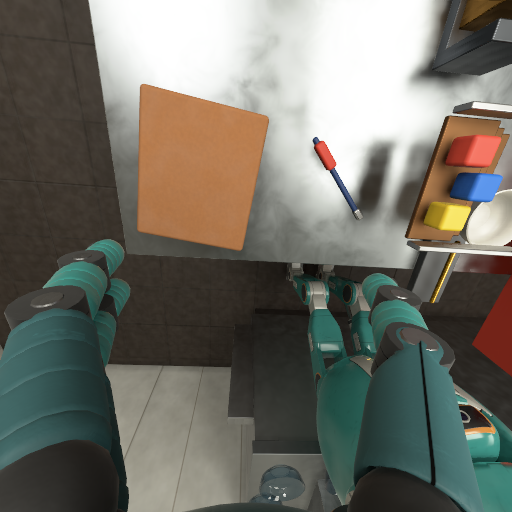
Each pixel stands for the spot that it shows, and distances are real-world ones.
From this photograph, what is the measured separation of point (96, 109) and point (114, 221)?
0.541 meters

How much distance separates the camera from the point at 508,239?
379 mm

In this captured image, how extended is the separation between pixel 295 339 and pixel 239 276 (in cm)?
50.0

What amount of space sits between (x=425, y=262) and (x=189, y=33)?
0.573 meters

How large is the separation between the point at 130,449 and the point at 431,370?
167.6 cm

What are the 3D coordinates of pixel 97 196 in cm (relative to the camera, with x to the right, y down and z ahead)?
(-85.7, -32.2, 121.6)

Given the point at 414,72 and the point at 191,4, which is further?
the point at 414,72

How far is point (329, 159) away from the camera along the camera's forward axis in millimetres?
380

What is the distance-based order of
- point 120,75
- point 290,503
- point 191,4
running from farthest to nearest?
point 290,503
point 120,75
point 191,4

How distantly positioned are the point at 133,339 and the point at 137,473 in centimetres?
73.8

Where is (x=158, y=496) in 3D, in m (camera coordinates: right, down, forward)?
(-0.452, 1.115, 1.043)

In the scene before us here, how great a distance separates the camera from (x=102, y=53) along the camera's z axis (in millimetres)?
331

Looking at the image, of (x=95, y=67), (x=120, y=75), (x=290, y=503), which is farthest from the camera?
(x=95, y=67)

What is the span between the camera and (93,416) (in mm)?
40

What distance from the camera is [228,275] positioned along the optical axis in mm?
1427

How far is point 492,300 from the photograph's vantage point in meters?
1.578

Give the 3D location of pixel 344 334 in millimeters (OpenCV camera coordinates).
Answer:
(514, 456, 1307)

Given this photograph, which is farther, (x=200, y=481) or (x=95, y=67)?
(x=200, y=481)

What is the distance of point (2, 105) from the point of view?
1.047m

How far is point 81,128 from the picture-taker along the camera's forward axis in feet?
3.587

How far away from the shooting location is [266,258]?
1.528 ft

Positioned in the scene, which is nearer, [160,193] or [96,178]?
[160,193]

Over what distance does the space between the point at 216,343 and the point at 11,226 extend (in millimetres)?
1398
